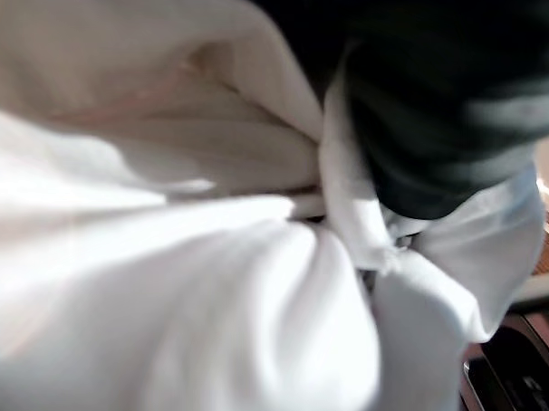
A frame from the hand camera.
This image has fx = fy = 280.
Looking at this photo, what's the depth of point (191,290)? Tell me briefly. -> The estimated depth of point (191,290) from the camera is 0.08 meters.
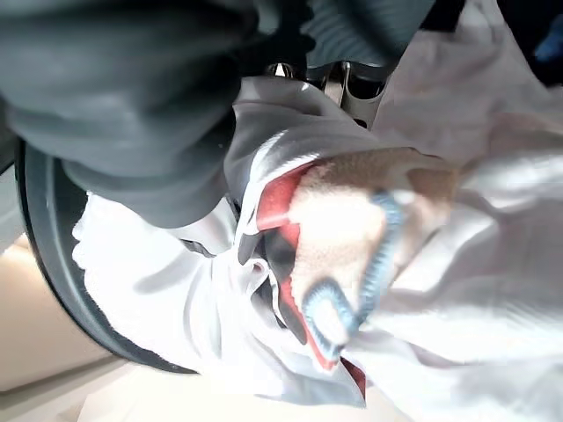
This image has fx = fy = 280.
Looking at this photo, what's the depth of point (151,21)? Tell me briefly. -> The estimated depth of point (151,21) from the camera is 0.04 meters.
